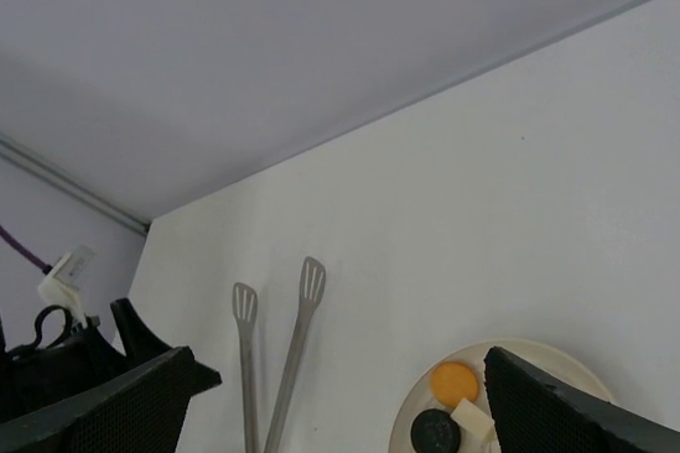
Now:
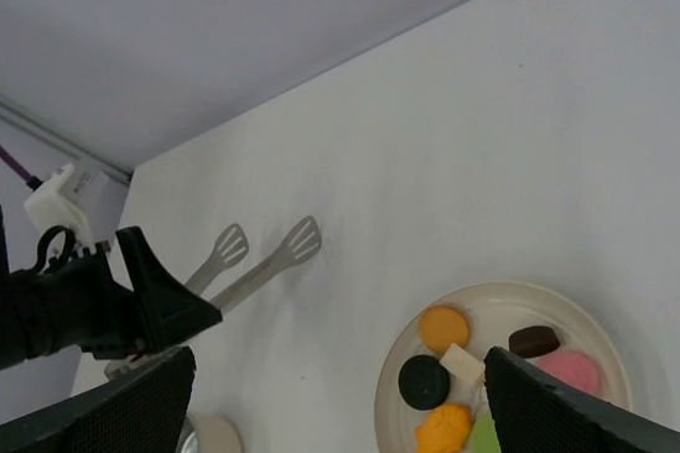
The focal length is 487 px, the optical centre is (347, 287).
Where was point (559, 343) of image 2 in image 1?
hidden
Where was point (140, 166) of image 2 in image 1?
[157, 218]
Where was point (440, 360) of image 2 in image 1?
[451, 414]
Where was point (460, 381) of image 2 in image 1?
[470, 435]
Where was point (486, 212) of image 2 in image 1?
[492, 273]
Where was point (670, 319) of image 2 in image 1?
[668, 378]
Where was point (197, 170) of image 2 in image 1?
[213, 225]
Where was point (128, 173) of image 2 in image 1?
[145, 225]
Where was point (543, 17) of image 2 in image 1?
[540, 97]
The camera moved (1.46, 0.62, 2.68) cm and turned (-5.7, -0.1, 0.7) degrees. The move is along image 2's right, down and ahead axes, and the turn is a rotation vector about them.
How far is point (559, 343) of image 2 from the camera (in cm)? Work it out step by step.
In image 1: hidden, so can't triangulate
Depth ≈ 35.5 cm
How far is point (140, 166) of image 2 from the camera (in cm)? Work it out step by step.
In image 1: (157, 218)
Lens distortion: small
With the camera's turn undone = (157, 218) rotated by (5.7, 0.1, -0.7) degrees = (153, 170)
Disparity in x = 153 - 140 = 13 px
Pixels from centre = 153 - 347 = -194 px
Depth = (focal length × move right - pixels from centre × move ahead) / disparity = (487 × 1.46 - (-194) × 2.68) / 13 = (711.02 - (-519.92)) / 13 = 1230.94 / 13 = 94.7 cm
